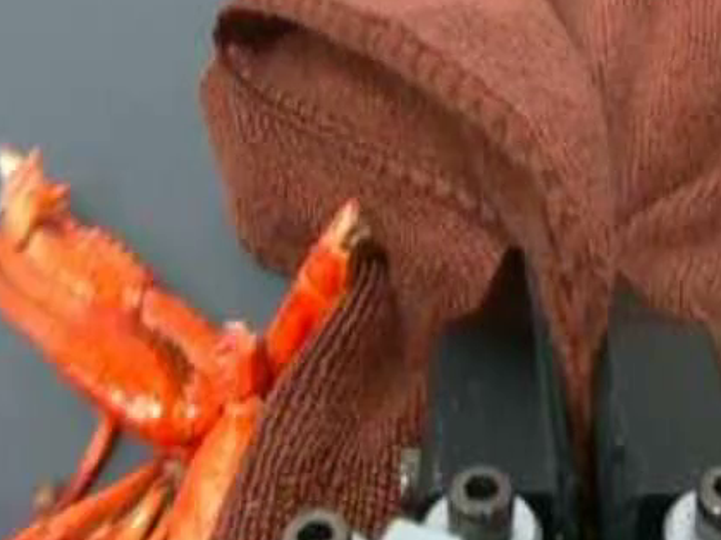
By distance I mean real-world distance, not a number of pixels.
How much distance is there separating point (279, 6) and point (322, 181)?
26 mm

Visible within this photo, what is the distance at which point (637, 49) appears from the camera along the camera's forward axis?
154 millimetres

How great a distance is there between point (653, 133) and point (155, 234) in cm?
11.4

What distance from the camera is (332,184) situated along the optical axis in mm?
157

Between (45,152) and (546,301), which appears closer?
(546,301)

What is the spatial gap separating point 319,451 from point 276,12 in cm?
5.6

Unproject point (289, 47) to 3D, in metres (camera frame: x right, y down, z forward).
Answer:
(-0.012, -0.031, 0.158)

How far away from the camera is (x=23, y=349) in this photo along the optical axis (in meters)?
0.19

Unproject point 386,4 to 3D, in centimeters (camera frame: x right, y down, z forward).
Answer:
(0.5, -3.2, 13.8)

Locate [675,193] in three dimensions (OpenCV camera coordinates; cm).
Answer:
(5.7, -1.0, 14.6)

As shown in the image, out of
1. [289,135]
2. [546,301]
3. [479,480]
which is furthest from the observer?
[289,135]

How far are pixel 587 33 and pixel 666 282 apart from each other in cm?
4.0

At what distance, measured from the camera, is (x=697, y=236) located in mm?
145

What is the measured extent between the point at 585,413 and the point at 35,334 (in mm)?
117

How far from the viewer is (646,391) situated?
0.328 feet

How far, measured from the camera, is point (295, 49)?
0.16 m

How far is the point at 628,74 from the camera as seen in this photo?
0.498 ft

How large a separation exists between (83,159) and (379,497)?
0.12 metres

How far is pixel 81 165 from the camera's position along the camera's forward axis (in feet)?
0.72

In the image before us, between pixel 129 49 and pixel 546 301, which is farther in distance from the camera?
pixel 129 49

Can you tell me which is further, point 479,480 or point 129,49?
point 129,49

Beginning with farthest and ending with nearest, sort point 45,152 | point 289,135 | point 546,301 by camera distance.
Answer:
point 45,152
point 289,135
point 546,301

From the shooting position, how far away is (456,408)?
101mm
